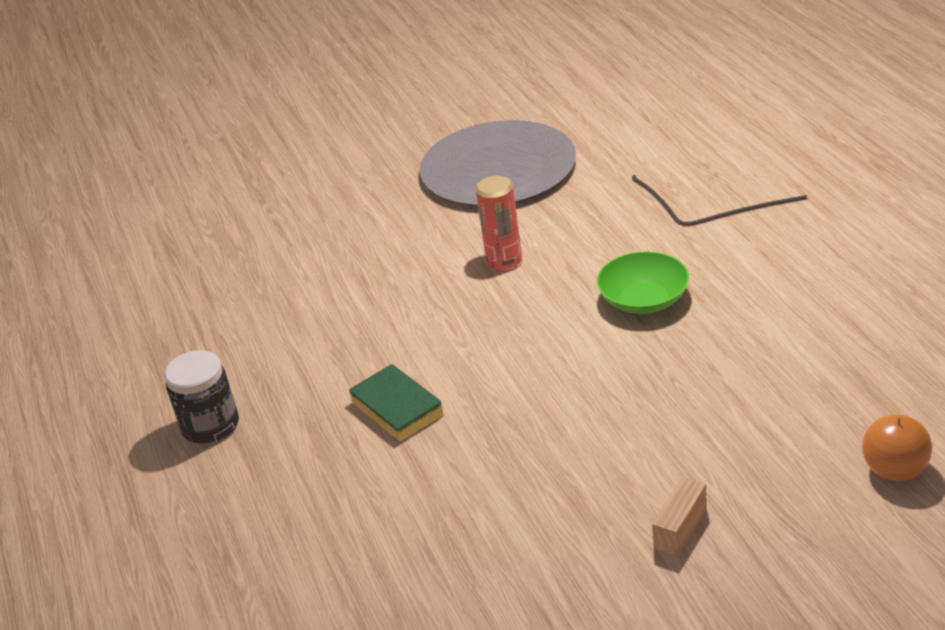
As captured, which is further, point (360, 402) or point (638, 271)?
point (638, 271)

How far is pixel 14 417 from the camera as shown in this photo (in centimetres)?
190.2

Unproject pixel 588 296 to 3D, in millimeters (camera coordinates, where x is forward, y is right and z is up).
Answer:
(1953, 161, 25)

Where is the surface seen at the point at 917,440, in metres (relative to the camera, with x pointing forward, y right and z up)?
(1.566, 0.497, -0.140)

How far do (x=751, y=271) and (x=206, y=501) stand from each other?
80.4 centimetres

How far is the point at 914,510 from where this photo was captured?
156.9 cm

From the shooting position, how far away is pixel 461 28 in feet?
8.730

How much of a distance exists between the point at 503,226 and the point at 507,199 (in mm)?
43

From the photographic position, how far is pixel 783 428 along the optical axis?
1.698 meters

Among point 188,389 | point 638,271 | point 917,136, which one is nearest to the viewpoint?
point 188,389

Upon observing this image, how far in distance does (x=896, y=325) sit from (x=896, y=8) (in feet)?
2.972

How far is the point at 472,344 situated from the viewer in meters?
1.903

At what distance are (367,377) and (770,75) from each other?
0.949m

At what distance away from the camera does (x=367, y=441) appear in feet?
5.822

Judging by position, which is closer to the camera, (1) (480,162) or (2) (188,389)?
(2) (188,389)

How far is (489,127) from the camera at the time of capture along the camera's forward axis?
2.325 meters

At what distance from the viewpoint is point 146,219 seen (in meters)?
2.262
